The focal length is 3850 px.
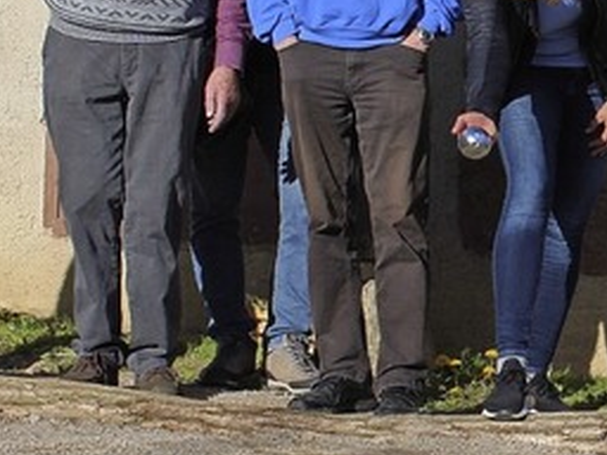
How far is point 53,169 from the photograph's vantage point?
14897mm

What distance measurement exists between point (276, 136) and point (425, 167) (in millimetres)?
1326

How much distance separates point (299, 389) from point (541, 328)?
48.3 inches

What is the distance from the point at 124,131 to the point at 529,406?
161 centimetres

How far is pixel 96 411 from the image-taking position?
11.3 meters

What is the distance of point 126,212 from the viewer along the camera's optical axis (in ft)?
39.8

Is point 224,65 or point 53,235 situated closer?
point 224,65

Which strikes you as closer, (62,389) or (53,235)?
(62,389)

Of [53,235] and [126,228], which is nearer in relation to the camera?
[126,228]

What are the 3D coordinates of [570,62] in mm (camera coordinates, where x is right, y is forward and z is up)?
(822, 11833, 508)

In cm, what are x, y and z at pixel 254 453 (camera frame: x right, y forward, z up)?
(-14, 1073, -63)

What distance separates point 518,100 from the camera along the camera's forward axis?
38.6 feet

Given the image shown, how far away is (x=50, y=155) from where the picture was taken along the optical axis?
14.8m

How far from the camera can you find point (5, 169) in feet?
49.1

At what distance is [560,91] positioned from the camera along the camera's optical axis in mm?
11865

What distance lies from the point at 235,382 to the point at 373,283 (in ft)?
1.90

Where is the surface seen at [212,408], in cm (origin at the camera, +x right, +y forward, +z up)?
(-27, 1129, -53)

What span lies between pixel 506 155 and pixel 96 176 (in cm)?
132

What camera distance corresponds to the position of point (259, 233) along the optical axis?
572 inches

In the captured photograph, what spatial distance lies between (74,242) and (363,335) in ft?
3.15

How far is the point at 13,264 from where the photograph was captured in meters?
15.0
